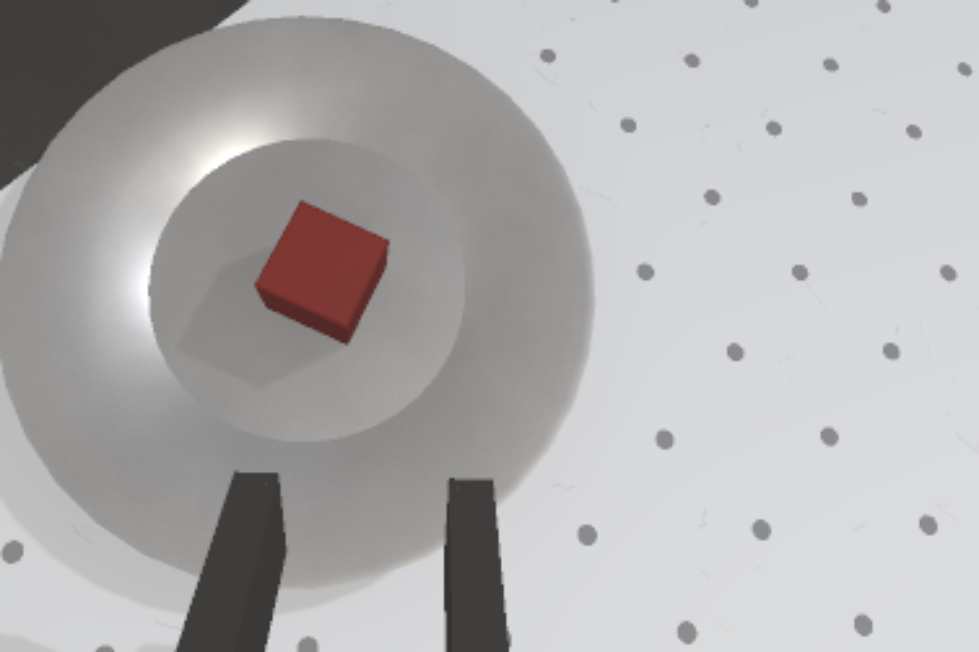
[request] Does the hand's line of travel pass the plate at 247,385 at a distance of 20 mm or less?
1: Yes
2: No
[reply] 2
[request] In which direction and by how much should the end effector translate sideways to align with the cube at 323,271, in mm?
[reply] Left by 16 mm
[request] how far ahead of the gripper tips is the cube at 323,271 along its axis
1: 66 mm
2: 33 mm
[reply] 1
